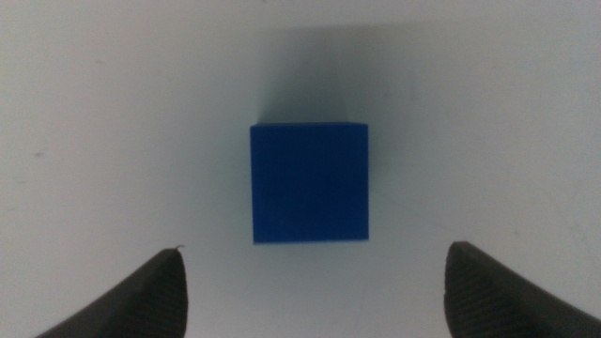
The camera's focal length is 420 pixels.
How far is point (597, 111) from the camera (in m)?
0.226
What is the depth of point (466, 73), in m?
0.220
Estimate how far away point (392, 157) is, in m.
0.223
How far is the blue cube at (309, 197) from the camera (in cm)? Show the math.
Physical size ~ 5.1 cm
Opposite edges: (309, 123), (309, 240)
Apparent size = 240 - 123 = 117 px
Distance = focal length * physical size / apparent size = 420 * 5.1 / 117 = 18.3 cm
